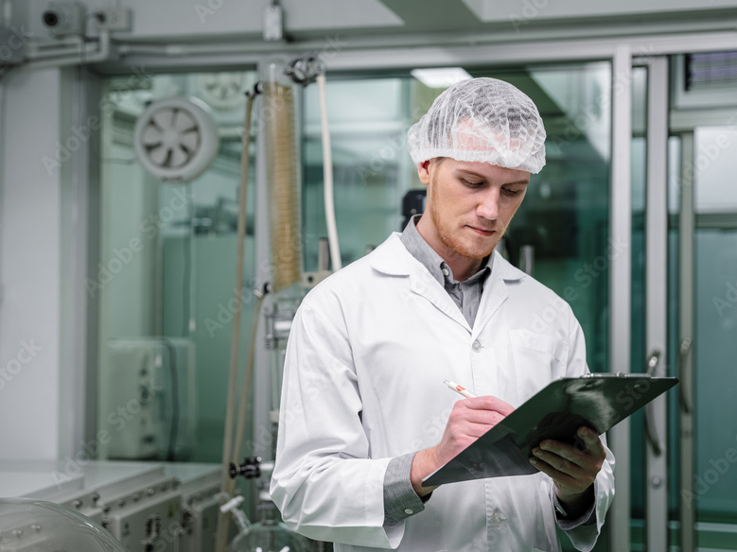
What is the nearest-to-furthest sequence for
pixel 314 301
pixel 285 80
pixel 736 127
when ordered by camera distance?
pixel 314 301 → pixel 285 80 → pixel 736 127

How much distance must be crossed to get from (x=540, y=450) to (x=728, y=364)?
6.96 feet

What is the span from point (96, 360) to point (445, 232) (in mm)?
2247

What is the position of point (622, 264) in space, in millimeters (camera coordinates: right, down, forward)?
(838, -39, 2878)

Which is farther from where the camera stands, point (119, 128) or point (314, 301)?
point (119, 128)

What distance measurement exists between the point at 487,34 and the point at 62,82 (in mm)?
1536

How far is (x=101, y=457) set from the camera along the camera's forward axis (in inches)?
127

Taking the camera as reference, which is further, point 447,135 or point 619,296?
point 619,296

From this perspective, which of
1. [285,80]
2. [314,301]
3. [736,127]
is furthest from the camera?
[736,127]

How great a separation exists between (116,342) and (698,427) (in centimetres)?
216

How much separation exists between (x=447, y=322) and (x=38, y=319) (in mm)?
2152

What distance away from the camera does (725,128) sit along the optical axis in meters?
2.97

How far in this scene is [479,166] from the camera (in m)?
1.35

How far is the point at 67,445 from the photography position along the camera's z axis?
317 cm

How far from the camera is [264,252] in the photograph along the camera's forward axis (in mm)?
3084

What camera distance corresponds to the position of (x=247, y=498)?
307 cm

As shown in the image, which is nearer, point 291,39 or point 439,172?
point 439,172

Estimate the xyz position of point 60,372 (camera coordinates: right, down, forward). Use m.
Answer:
(-1.12, 0.35, 3.12)

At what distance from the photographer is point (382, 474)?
124cm

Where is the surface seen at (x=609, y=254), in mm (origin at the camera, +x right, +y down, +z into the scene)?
(809, -71, 2919)

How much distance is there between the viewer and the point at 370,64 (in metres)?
3.03

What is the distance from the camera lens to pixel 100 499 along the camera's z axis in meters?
2.43

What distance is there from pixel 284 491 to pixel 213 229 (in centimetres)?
198
